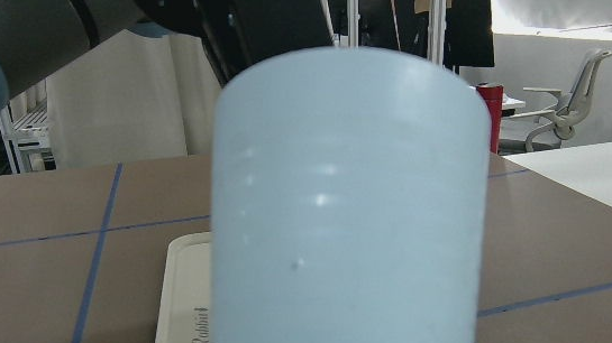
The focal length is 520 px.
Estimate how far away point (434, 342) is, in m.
0.124
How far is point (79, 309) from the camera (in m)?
0.631
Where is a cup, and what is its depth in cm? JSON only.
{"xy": [350, 164], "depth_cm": 12.5}
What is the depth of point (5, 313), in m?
0.631
